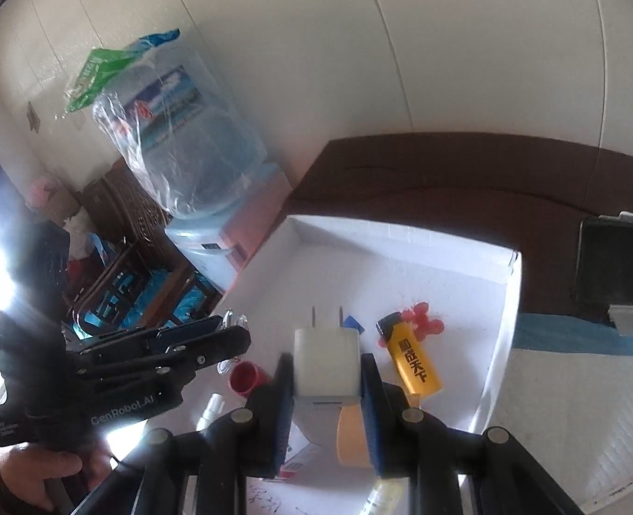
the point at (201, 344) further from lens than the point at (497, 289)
No

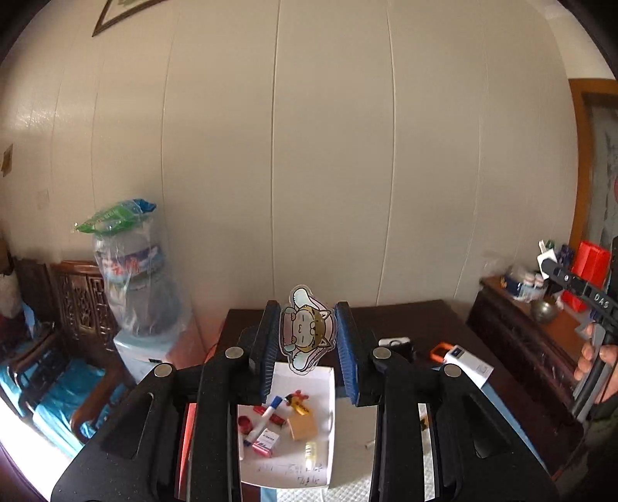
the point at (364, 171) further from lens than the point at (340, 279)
No

